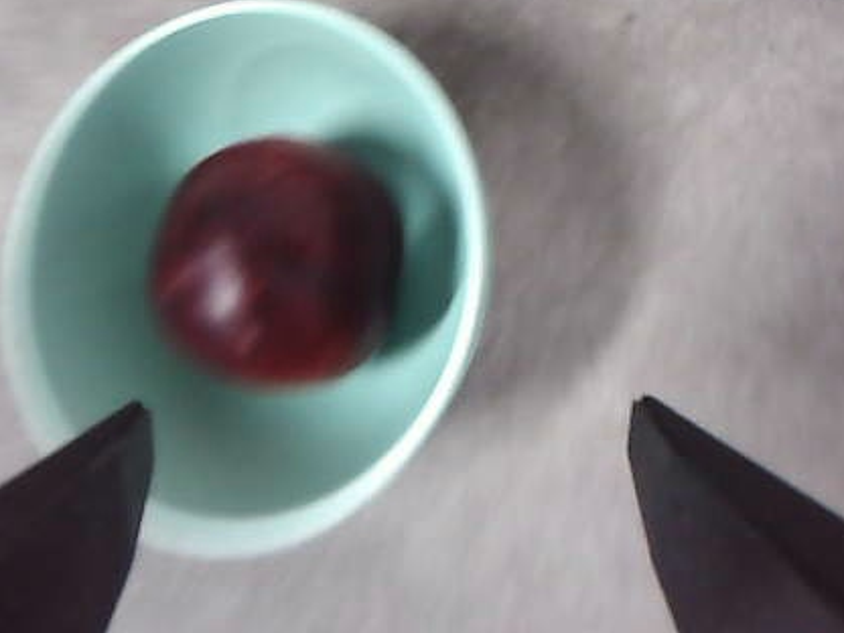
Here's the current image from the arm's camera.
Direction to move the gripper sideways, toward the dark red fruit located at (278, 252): left.
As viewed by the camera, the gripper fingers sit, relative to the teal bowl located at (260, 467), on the right.
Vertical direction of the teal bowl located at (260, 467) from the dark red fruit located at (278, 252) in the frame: down
